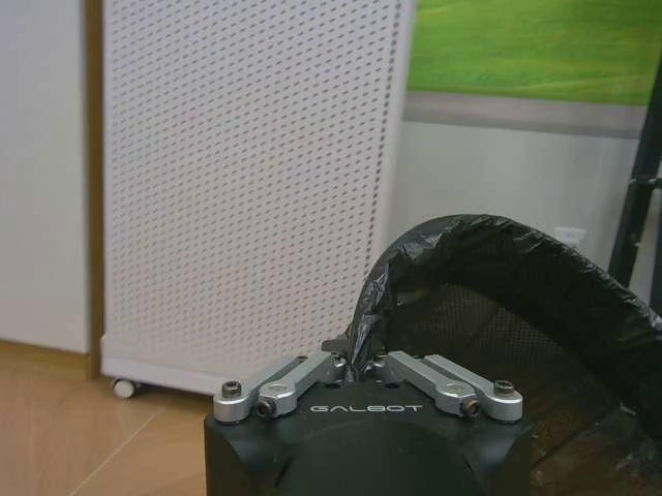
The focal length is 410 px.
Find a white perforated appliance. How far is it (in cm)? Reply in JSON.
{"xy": [253, 113], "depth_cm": 72.1}
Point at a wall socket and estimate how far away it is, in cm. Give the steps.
Position in the image: (571, 237)
Opposite edges: (556, 227), (582, 240)
Size in the image = sqrt((582 - 556)**2 + (240 - 227)**2) = 29 px
True size ~ 7.9 cm
Distance from the camera = focal length * true size / size in the image = 410 * 7.9 / 29 = 111.7 cm
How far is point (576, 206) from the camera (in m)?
1.149
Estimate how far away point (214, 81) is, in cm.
72.2
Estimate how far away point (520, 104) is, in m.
1.124
